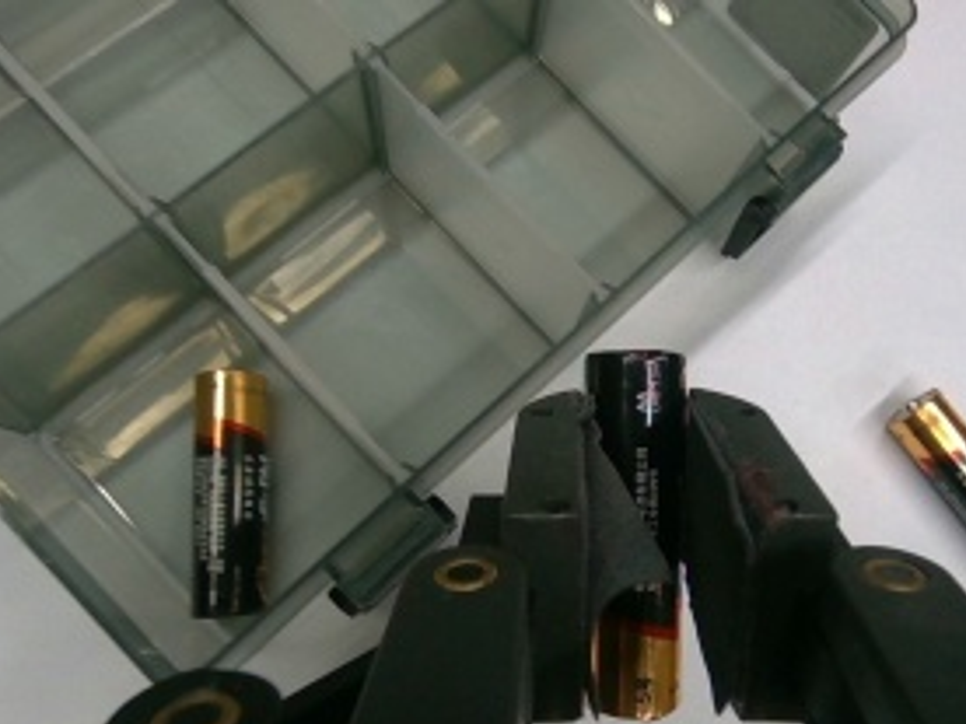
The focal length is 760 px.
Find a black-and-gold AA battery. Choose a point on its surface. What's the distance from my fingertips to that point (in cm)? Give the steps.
Where the fingertips would meet: pixel (629, 464), depth ≈ 11.2 cm
Black-and-gold AA battery: pixel (232, 463), depth ≈ 14.9 cm
Forward = object depth − fingertip depth = 14.9 − 11.2 = 3.7 cm
Right of the fingertips ≈ -7.5 cm
Down from the fingertips ≈ 0.2 cm
Straight-line distance = √(forward² + right² + down²) = √(3.7² + (-7.5)² + 0.2²) = 8.4 cm
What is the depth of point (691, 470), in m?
0.089
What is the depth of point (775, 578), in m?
0.071
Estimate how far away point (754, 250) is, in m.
0.189
